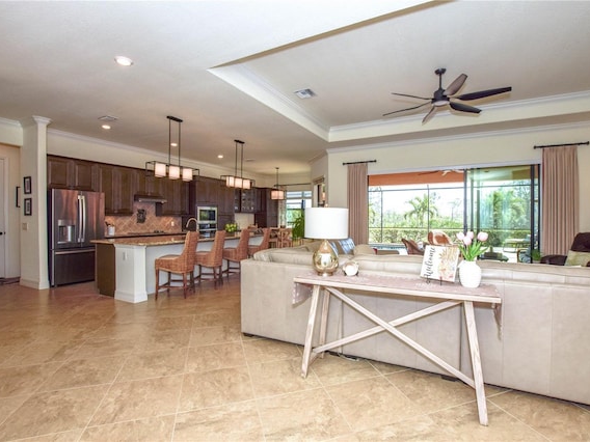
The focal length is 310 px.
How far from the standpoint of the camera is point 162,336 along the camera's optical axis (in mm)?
3138

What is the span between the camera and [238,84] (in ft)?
12.0

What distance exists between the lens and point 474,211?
575cm

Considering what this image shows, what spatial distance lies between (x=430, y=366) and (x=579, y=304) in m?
1.02

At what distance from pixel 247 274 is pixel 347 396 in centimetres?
140

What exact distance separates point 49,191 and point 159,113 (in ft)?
7.77

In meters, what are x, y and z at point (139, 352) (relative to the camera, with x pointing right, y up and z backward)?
(-1.35, -1.14, -2.78)

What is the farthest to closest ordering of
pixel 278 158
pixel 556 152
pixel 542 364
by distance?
pixel 278 158 → pixel 556 152 → pixel 542 364

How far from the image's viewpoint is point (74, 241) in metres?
5.49

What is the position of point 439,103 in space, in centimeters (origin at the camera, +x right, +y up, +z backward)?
(162, 131, -345)

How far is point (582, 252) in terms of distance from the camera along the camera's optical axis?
4.23 metres

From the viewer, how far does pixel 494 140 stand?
5.32 meters

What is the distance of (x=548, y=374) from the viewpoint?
1.94 metres

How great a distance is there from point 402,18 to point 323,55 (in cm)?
89

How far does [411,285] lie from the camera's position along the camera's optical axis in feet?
6.75

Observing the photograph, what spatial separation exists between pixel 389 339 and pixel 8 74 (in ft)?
15.2

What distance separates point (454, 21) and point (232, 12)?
1892mm

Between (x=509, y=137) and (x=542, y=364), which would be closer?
(x=542, y=364)

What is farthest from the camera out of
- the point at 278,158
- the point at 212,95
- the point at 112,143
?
the point at 278,158

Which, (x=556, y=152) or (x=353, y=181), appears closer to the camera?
(x=556, y=152)

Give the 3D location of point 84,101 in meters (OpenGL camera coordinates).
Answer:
(-2.73, 1.56, -4.19)

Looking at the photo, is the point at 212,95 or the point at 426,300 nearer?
the point at 426,300

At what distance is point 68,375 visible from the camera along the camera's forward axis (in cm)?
240
